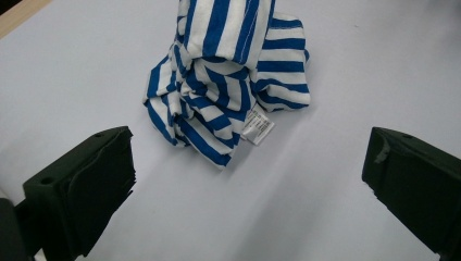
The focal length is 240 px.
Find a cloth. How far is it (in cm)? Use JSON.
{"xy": [223, 82], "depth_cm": 15.7}
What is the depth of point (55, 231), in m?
0.059
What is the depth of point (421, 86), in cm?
20.5
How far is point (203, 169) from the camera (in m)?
0.193
